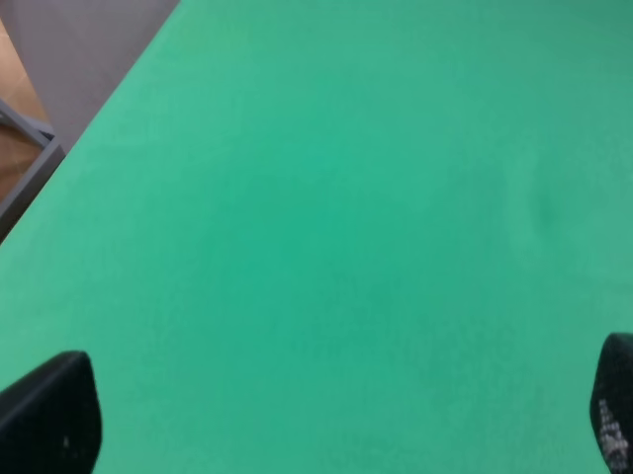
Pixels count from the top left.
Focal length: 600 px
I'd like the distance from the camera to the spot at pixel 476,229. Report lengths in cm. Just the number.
40.9

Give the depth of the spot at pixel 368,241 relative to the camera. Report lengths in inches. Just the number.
15.8

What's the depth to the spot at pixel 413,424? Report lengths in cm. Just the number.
34.0

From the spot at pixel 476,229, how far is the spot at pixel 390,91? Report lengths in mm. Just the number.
136

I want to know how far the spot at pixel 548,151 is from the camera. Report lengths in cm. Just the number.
44.6

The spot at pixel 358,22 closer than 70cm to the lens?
yes

